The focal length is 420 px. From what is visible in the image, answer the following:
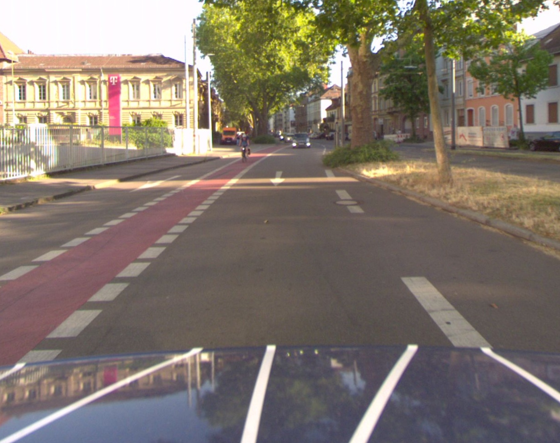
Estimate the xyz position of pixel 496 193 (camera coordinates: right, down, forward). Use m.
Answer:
(4.54, -0.62, 8.91)

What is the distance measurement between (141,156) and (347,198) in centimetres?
1646

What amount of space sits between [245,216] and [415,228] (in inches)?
128

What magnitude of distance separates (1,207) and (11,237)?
10.5ft

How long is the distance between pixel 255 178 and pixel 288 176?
51.2 inches

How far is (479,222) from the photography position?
713 centimetres

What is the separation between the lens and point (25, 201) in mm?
10946

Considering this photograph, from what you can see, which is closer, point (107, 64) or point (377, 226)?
point (377, 226)

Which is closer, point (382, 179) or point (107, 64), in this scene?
point (382, 179)

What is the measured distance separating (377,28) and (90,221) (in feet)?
23.1

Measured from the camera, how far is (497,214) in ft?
23.6

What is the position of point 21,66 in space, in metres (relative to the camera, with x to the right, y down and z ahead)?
(-33.13, -19.62, 49.92)

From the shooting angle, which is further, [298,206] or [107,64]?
[107,64]

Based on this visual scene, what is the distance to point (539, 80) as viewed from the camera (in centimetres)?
3090

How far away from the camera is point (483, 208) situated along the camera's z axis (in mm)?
7696

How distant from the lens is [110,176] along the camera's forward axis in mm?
16905

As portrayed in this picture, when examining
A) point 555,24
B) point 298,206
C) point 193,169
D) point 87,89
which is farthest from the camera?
point 87,89

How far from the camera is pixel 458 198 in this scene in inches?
345

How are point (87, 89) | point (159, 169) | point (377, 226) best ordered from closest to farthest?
point (377, 226) < point (159, 169) < point (87, 89)

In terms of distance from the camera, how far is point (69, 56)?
2124 inches

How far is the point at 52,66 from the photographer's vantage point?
50.6 m

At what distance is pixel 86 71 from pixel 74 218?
165 feet

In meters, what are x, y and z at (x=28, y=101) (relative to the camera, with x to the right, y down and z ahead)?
(-32.33, -15.25, 50.99)
